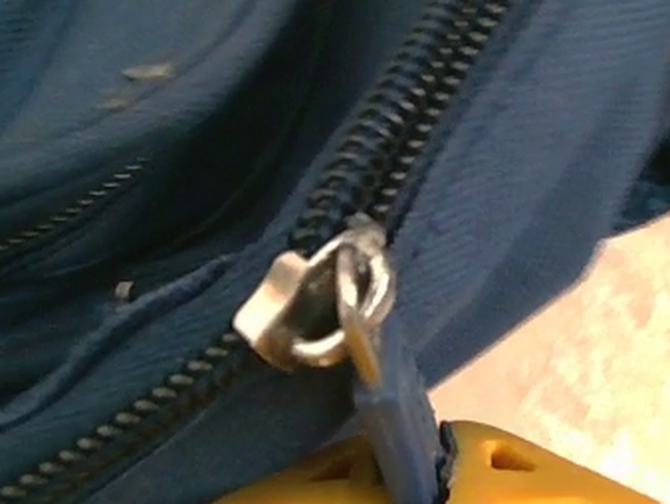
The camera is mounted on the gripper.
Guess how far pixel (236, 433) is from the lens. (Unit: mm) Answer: 80 millimeters
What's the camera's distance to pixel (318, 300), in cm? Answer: 6.5 centimeters
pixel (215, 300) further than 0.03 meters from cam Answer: Yes
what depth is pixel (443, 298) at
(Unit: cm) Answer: 7.3 centimeters
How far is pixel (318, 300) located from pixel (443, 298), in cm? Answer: 1.4 centimeters
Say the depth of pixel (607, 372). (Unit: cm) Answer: 21.6 centimeters
